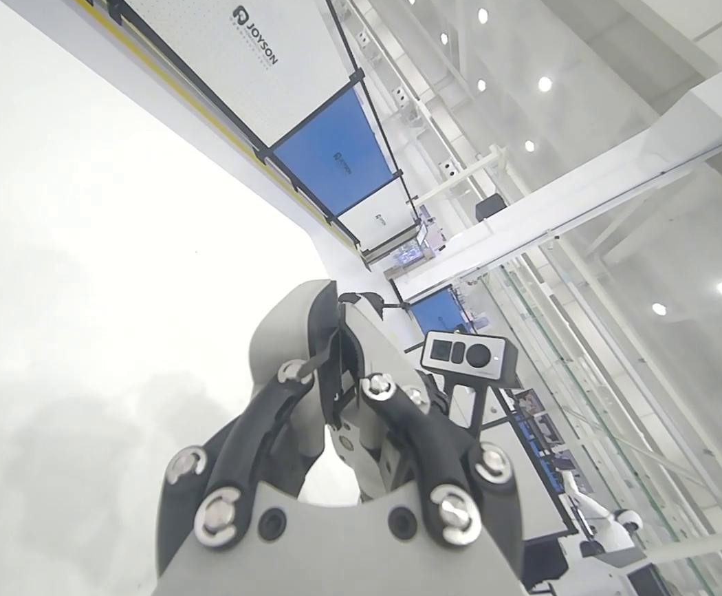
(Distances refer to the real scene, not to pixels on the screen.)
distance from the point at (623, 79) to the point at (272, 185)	10.7 ft
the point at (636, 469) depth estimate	14.5 ft
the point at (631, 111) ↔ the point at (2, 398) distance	13.8 ft
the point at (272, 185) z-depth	7.7 ft
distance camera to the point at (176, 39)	5.0 ft
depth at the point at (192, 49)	5.2 ft
